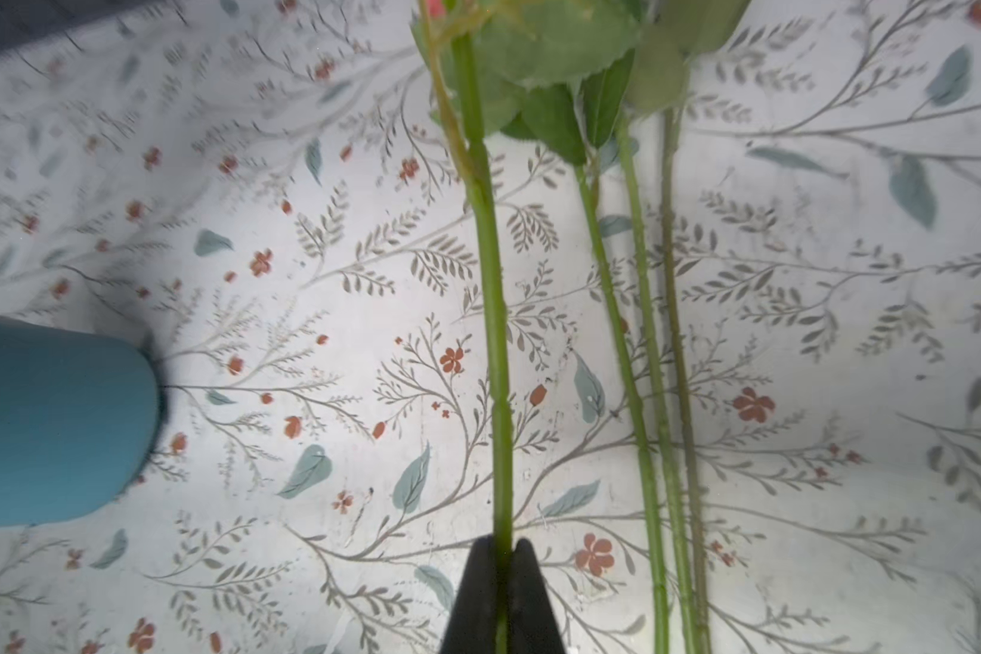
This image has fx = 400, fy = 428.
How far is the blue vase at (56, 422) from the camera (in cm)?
19.7
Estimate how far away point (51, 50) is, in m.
0.359
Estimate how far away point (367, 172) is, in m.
0.246
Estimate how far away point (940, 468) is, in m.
0.151
